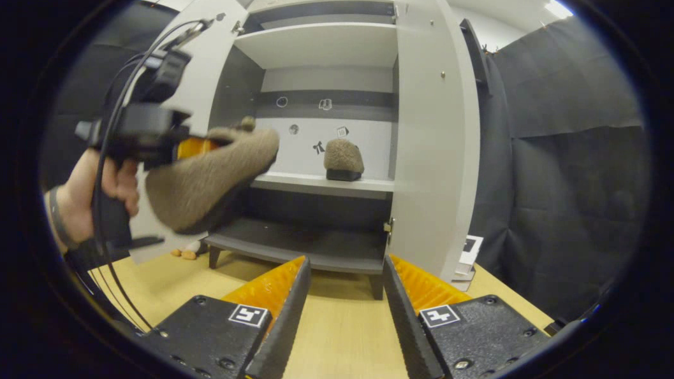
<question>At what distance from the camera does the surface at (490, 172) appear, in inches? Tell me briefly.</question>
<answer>The surface at (490, 172) appears at a camera distance of 32.3 in.</answer>
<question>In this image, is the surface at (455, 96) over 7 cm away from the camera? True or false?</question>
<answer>True</answer>
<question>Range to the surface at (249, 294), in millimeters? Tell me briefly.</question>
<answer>The surface at (249, 294) appears at a camera distance of 92 mm.</answer>
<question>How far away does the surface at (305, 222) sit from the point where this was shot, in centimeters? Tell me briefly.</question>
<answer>Looking through the camera, the surface at (305, 222) is about 66.2 cm away.</answer>
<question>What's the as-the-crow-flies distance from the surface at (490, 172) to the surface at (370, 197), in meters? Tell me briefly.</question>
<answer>The Euclidean distance from the surface at (490, 172) to the surface at (370, 197) measures 0.705 m.</answer>
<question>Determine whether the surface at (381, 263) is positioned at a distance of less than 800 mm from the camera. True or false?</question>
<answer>True</answer>
